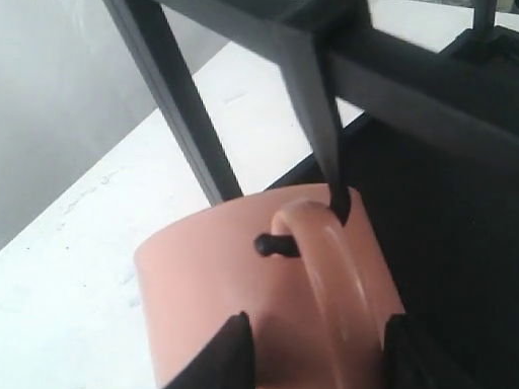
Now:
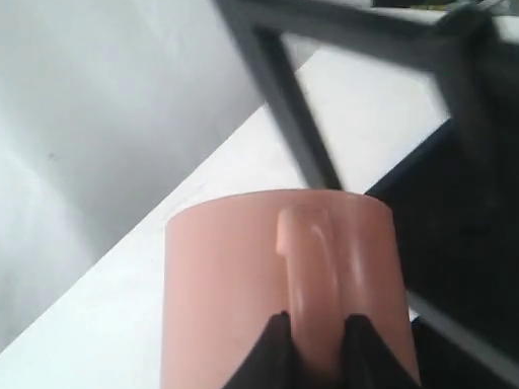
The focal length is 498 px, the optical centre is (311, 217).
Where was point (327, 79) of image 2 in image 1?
[253, 62]
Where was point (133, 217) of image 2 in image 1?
[31, 208]
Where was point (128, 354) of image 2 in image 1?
[20, 369]
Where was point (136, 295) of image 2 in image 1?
[31, 300]
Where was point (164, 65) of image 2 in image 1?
[66, 37]
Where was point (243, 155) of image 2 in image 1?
[160, 142]
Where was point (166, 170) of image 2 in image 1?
[71, 156]
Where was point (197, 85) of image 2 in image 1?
[106, 62]
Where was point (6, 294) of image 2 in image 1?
out of view
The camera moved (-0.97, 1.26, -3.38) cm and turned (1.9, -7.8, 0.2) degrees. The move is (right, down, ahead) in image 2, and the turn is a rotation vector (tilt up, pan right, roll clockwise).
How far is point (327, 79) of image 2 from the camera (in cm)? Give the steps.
Match in image 1: (253, 62)
Lens distortion: small
Without the rotation = (253, 62) rotated by (-1.9, 7.8, -0.2) degrees = (321, 81)
Disparity in x = 321 − 327 = -6 px, too small to triangulate
Depth by eye ≈ 75.8 cm
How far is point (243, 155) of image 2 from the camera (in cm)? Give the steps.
Match in image 1: (160, 142)
Lens distortion: small
Without the rotation = (160, 142) rotated by (-1.9, 7.8, -0.2) degrees = (232, 161)
Disparity in x = 232 − 243 = -11 px
Pixels from centre = 232 − 311 = -79 px
Depth = (focal length × move right − pixels from centre × move ahead) / disparity = (498 × (-0.97) − (-79) × (-3.38)) / (-11) = (-483.06 − 267.02) / (-11) = -750.08 / (-11) = 68.2 cm
